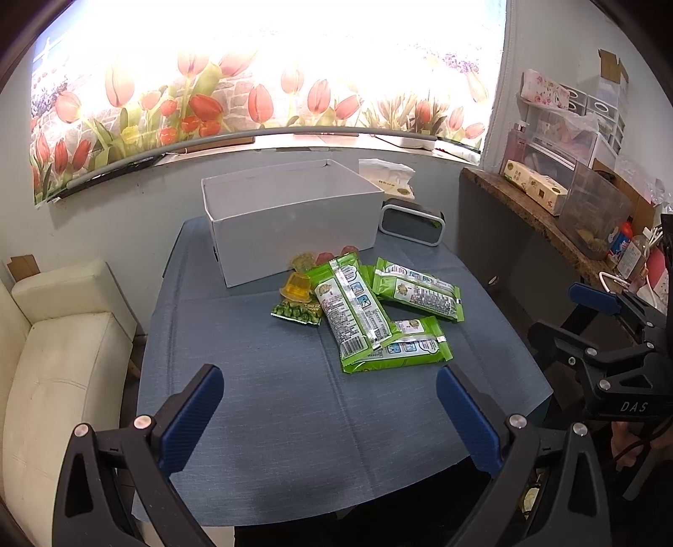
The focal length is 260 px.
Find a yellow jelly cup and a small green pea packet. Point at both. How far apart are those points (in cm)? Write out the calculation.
Yellow jelly cup: pixel (296, 288), depth: about 35.1 cm
Small green pea packet: pixel (296, 313), depth: about 33.6 cm
Offset in the image plane: about 3.3 cm
Depth offset = 35.1 - 33.6 = 1.5 cm
Total distance = sqrt(offset in the image plane^2 + depth offset^2) = sqrt(3.3^2 + 1.5^2) = 3.6 cm
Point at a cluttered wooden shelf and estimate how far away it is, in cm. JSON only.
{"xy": [546, 219], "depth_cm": 49.9}
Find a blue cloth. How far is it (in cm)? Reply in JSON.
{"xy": [273, 399], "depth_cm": 26.6}
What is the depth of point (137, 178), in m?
0.499
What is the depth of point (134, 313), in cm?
78.9
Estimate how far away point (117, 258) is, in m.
0.623
